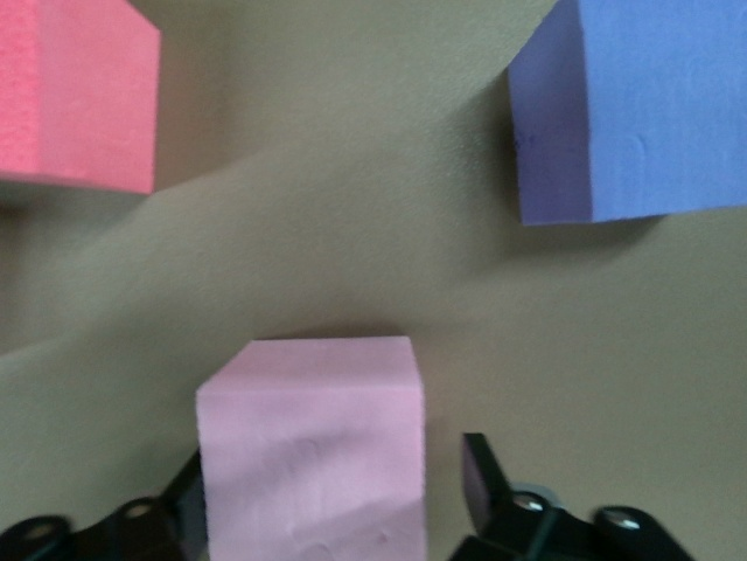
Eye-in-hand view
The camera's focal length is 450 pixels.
> If you listed the objects in the order a Hebrew reader scans a line, which comes first, the pink block at (x=312, y=423) or the purple block at (x=628, y=88)?
the purple block
> Which direction, right or left, would the pink block at (x=312, y=423) need to go to end up on the other side of the purple block at (x=628, y=88) as seen by the camera?
right
